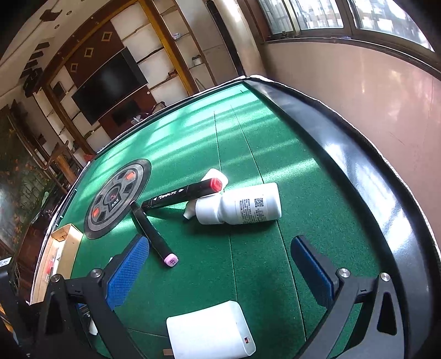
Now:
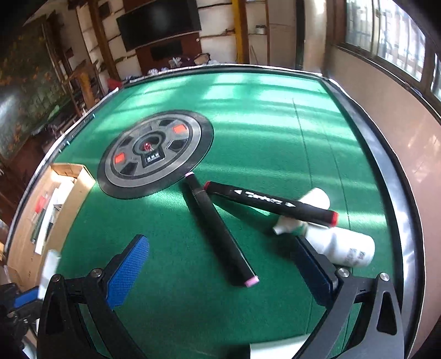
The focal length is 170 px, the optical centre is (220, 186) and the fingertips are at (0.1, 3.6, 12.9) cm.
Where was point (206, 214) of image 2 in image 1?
[141, 224]
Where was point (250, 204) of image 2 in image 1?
[166, 204]
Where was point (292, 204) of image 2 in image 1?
[183, 189]
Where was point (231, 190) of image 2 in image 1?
[152, 200]
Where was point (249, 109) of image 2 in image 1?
[178, 138]
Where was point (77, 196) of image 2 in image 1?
[71, 247]
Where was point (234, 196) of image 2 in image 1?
[154, 203]
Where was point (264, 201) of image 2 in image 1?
[168, 196]
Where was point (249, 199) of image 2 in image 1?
[161, 201]
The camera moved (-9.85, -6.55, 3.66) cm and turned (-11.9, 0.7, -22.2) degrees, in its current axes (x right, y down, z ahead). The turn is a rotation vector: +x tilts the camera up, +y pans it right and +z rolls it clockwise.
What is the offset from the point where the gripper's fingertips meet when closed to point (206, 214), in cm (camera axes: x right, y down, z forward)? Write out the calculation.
Match in image 1: (141, 224)
Lens distortion: too large to triangulate
Estimated depth ≈ 17.4 cm
Right of the camera = (x - centre x) · depth / focal length = (206 - 220) · 17.4 / 170 = -1.4 cm
Down from the camera = (y - centre y) · depth / focal length = (214 - 186) · 17.4 / 170 = 2.9 cm
Offset = (right, down, depth) - fingertips = (-1.4, 2.9, 17.4) - (0.1, 3.6, 12.9) = (-1.5, -0.7, 4.5) cm
Would the fingertips close on that exact spot? no
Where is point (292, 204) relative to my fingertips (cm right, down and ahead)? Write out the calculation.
Match in image 1: (183, 189)
Lens distortion: small
Without the rotation = (183, 189) rotated by (11.9, -0.7, 22.2) degrees = (188, 139)
Shift in x = 188 - 292 = -104 px
Pixels from centre = 188 - 220 = -32 px
Depth = (focal length · move right - pixels from centre · move ahead) / shift = (170 · (-9.85) - (-32) · 3.66) / (-104) = (-1674.5 - (-117.12)) / (-104) = -1557.38 / (-104) = 15.0 cm
Right of the camera ≈ 6.9 cm
Down from the camera ≈ 1.7 cm
Offset = (right, down, depth) - fingertips = (6.9, 1.7, 15.0) - (0.1, 3.6, 12.9) = (6.8, -1.9, 2.1) cm
Would the fingertips close on that exact spot? no
